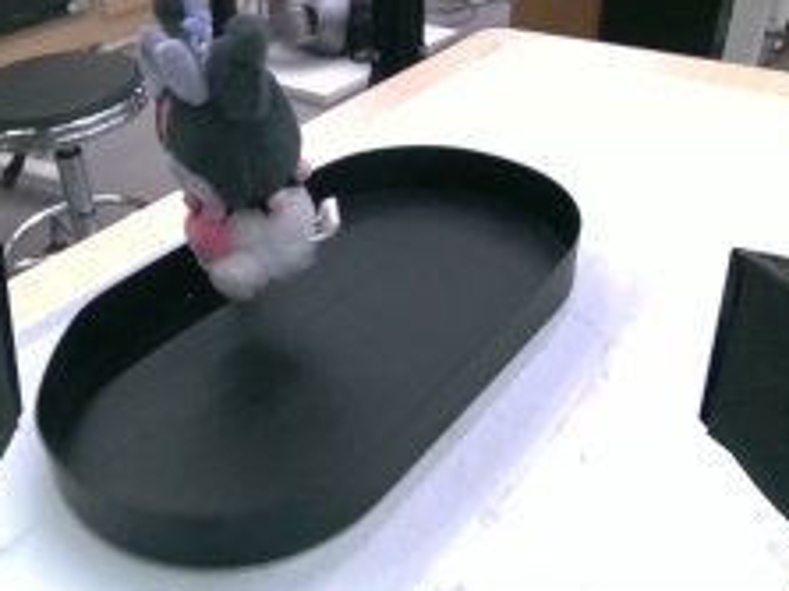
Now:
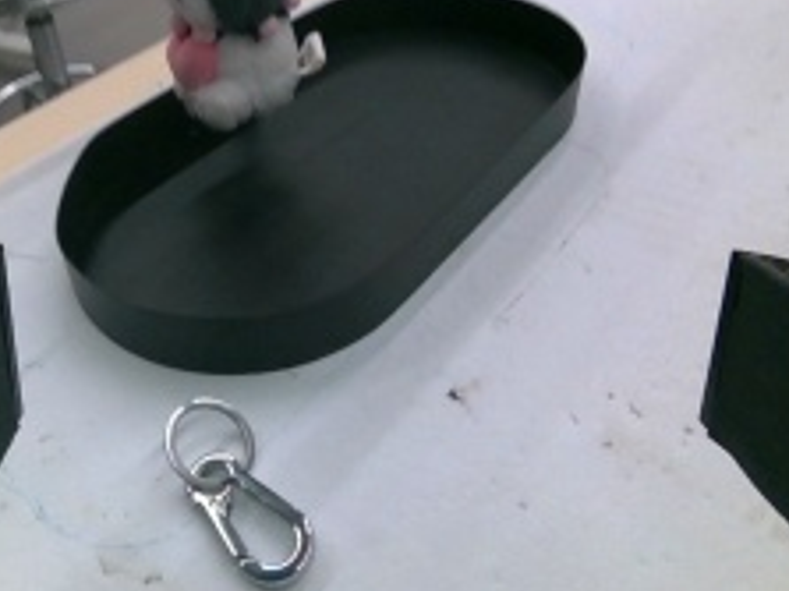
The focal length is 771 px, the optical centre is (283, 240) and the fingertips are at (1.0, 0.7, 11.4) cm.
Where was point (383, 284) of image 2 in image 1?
[369, 473]
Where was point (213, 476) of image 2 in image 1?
out of view
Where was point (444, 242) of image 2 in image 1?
[434, 423]
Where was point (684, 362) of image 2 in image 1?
[685, 573]
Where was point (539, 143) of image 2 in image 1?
[537, 313]
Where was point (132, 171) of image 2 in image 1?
[122, 340]
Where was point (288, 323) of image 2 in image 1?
[265, 517]
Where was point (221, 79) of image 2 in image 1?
[234, 253]
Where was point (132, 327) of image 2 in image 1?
[104, 516]
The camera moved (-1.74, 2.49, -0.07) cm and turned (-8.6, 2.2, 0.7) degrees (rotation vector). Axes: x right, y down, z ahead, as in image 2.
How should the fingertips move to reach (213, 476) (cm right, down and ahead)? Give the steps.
Same point in image 1: out of view, so can't triangulate
Depth by eye ≈ 24.3 cm
Right of the camera = (x - centre x) × depth / focal length = (213 - 283) × 24.3 / 771 = -2.2 cm
Down from the camera = (y - centre y) × depth / focal length = (476 - 240) × 24.3 / 771 = 7.4 cm
Offset = (right, down, depth) - fingertips = (-2.2, 7.4, 24.3) - (1.0, 0.7, 11.4) = (-3.2, 6.7, 12.9) cm
Is that point where the fingertips would close? no
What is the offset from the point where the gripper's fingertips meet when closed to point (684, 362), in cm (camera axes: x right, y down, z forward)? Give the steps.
Same point in image 1: (685, 573)
Lens distortion: small
With the camera's turn undone = (685, 573) rotated by (8.6, -2.2, -0.7) degrees = (632, 434)
Parallax in y = 434 - 362 = 72 px
Pixels from centre = 434 - 240 = 194 px
Depth = (focal length × move down - pixels from centre × move ahead) / parallax = (771 × 2.49 - 194 × (-0.07)) / 72 = (1919.79 - (-13.58)) / 72 = 1933.37 / 72 = 26.9 cm
Right of the camera ≈ 14.2 cm
Down from the camera ≈ 4.3 cm
Offset = (right, down, depth) - fingertips = (14.2, 4.3, 26.9) - (1.0, 0.7, 11.4) = (13.2, 3.6, 15.5) cm
Is that point where the fingertips would close? no
